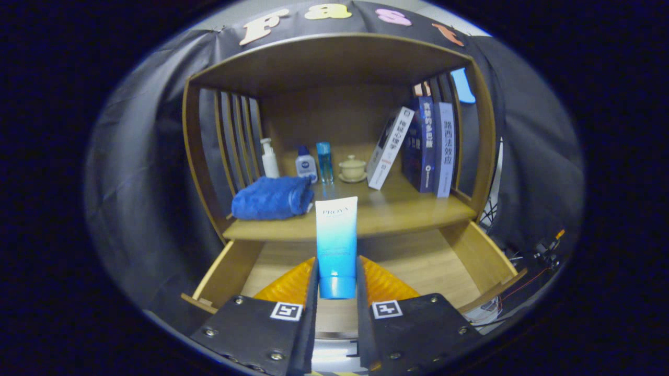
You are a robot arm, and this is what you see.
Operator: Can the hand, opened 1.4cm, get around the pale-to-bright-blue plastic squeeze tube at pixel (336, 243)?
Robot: no
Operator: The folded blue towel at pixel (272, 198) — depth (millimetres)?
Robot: 322mm
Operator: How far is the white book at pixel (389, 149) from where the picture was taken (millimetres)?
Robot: 390mm
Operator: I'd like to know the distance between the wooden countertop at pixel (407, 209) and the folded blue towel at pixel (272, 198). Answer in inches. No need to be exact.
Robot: 11in
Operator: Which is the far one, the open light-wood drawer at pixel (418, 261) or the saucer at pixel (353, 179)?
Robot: the saucer
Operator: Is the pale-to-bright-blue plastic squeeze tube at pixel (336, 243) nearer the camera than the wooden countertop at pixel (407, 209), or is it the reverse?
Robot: the pale-to-bright-blue plastic squeeze tube
